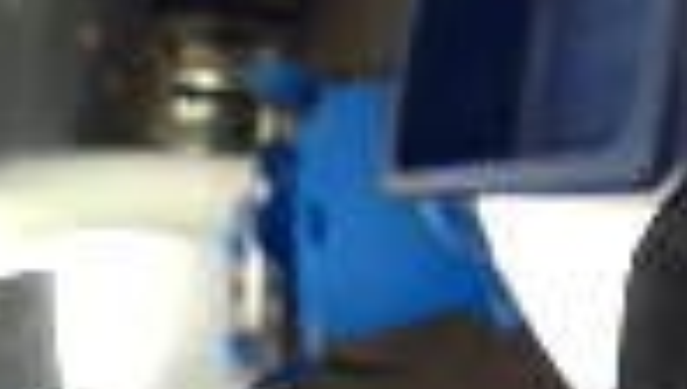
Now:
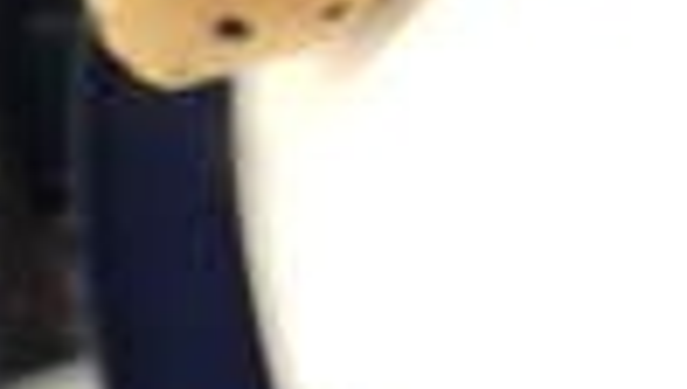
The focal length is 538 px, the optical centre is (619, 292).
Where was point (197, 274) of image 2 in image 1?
out of view
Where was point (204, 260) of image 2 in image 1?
out of view
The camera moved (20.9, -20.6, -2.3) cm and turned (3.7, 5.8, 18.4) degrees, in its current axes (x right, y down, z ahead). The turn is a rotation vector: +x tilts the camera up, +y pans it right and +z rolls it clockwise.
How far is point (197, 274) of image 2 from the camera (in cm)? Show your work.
In image 1: out of view, so can't triangulate
Estimated depth ≈ 24.0 cm
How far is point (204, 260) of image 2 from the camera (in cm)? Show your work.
In image 1: out of view, so can't triangulate
Estimated depth ≈ 24.4 cm
